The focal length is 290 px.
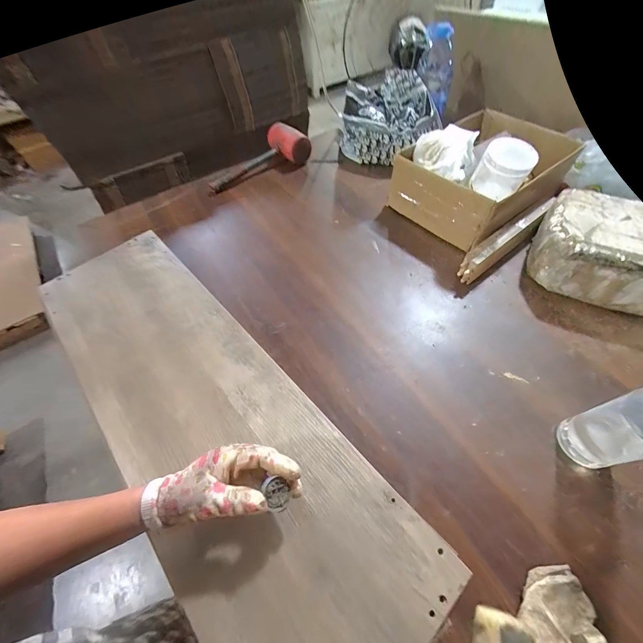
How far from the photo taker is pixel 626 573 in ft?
1.058

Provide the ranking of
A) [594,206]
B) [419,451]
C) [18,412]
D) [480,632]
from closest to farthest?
[480,632] < [419,451] < [594,206] < [18,412]

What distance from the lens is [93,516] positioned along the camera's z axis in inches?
10.99

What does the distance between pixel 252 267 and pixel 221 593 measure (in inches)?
22.23

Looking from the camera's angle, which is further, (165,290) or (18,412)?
(18,412)

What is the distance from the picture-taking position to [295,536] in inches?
12.81

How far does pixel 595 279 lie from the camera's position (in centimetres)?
47.4

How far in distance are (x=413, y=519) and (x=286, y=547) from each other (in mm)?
146

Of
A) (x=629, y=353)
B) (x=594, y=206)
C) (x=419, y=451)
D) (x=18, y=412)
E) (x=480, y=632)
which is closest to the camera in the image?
(x=480, y=632)

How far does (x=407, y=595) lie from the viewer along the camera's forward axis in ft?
0.954

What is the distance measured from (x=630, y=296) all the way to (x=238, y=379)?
2.114ft

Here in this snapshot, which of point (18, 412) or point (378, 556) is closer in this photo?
point (378, 556)

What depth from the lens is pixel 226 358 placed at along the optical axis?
45.9 centimetres

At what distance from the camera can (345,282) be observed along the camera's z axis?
1.984ft

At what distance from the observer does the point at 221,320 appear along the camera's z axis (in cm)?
49.8

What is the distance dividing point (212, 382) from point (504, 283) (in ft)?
1.817

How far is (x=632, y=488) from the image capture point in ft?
1.193

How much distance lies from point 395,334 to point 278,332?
21.4 centimetres

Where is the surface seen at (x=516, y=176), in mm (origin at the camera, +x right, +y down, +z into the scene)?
(323, -241, 477)

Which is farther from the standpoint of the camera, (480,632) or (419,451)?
(419,451)

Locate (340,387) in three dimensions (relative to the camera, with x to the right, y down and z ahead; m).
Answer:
(0.031, 0.108, 0.468)

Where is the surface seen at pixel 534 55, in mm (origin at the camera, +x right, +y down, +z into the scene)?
(570, -712, 771)

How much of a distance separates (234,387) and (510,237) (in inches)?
22.11
